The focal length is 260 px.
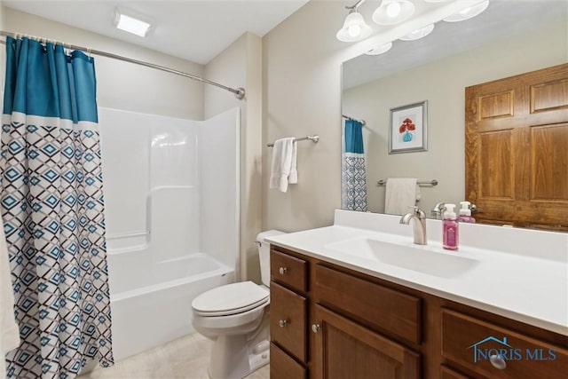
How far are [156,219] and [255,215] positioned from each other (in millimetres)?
1016

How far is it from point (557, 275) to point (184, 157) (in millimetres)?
2677

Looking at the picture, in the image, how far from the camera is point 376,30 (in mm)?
1376

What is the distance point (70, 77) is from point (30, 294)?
3.84ft

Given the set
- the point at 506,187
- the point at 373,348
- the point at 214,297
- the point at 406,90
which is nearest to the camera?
the point at 373,348

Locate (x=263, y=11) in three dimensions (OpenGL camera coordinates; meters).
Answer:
(-0.15, 1.26, -1.84)

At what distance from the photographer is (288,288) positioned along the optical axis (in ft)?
3.69

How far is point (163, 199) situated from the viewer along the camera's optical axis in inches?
99.2

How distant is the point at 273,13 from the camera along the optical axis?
187 centimetres

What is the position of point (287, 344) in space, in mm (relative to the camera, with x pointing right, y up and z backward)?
(17, -671, -1125)

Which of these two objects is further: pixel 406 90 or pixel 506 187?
pixel 406 90

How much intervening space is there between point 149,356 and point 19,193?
124 cm

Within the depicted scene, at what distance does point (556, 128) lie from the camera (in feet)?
2.84

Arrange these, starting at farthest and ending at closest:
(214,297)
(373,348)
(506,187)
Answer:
(214,297), (506,187), (373,348)

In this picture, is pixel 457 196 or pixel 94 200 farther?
pixel 94 200

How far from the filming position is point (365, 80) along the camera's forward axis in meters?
1.44

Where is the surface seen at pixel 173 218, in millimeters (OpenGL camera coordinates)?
(-1090, -289, -2568)

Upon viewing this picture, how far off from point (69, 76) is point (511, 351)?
2.14m

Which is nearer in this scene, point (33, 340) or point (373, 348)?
point (373, 348)

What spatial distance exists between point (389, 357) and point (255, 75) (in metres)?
2.05

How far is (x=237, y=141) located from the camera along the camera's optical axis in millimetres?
2164

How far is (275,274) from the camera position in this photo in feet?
3.93

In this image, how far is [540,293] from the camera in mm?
627
